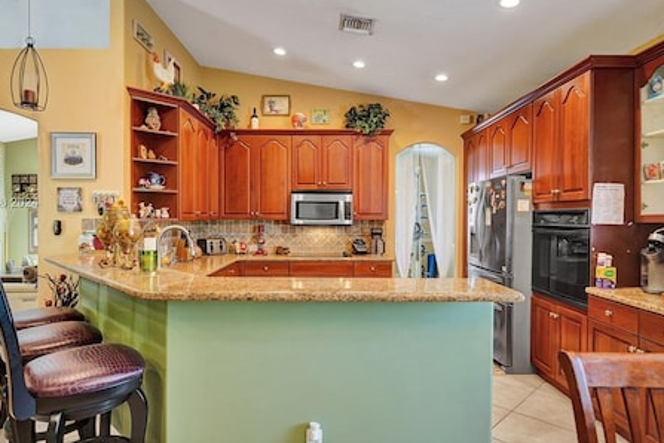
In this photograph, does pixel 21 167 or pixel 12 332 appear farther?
pixel 21 167

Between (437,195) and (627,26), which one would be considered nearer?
(627,26)

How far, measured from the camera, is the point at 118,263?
2.41 metres

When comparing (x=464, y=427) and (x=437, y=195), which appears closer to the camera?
(x=464, y=427)

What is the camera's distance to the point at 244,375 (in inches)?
70.2

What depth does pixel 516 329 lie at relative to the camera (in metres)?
3.49

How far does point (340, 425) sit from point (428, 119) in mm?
4212

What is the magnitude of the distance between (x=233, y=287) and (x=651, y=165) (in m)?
2.74

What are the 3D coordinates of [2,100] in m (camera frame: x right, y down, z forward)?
(-2.85, -1.05, 3.34)

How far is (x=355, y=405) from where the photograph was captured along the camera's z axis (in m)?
1.79

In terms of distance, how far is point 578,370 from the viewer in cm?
104

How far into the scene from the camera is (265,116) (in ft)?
16.6

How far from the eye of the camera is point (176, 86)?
375cm

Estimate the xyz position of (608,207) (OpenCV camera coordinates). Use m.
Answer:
(1.86, -0.10, 2.73)

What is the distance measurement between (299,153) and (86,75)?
2339 millimetres

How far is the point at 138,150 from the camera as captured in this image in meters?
3.46

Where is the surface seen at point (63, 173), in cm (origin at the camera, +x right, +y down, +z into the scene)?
(-225, -41, 327)

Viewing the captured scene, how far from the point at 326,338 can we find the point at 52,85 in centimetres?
322

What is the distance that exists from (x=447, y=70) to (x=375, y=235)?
2.17 m

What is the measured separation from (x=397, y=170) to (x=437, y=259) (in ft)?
4.41

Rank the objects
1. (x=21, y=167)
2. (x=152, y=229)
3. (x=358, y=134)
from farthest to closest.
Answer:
(x=21, y=167) → (x=358, y=134) → (x=152, y=229)

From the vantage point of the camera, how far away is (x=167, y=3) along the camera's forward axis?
3442 mm

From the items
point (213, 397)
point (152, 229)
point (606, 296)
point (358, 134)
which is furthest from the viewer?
point (358, 134)
